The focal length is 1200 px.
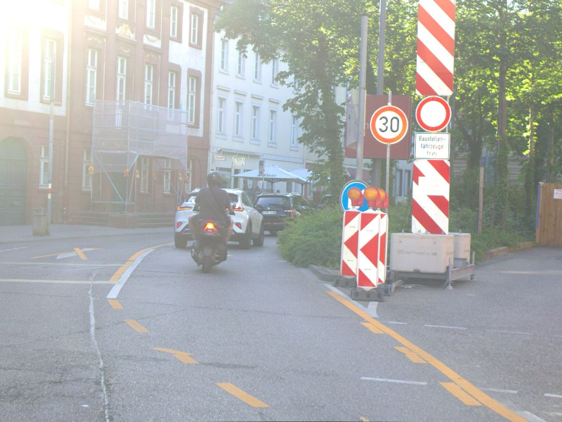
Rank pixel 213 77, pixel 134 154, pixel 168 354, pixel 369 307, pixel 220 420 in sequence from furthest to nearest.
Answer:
pixel 213 77, pixel 134 154, pixel 369 307, pixel 168 354, pixel 220 420

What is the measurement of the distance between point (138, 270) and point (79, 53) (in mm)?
29020

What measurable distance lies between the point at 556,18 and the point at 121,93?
2054cm

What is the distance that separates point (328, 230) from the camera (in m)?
22.8

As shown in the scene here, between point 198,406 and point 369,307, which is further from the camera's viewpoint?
point 369,307

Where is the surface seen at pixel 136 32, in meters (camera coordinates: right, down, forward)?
(-6.14, -7.48, 51.03)

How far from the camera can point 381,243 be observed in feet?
54.3

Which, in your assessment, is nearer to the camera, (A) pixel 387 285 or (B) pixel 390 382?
(B) pixel 390 382

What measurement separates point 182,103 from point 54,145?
11.7 m

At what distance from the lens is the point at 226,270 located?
1993 cm

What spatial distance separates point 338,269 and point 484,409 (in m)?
11.5

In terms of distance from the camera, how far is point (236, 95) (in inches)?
2463

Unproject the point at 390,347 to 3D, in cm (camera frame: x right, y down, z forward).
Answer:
(101, 126, 1111)

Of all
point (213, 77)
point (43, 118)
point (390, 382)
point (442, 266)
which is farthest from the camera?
point (213, 77)

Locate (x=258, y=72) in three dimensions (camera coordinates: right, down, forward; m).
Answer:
(-1.23, -7.43, 65.25)

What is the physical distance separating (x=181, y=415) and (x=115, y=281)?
9.64 meters

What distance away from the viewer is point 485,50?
3566 centimetres

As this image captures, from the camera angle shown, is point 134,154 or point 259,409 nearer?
point 259,409

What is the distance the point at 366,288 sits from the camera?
53.8 feet

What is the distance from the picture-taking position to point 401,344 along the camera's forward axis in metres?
11.3

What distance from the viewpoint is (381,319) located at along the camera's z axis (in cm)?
1347

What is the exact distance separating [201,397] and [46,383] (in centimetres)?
121

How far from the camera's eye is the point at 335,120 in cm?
3572
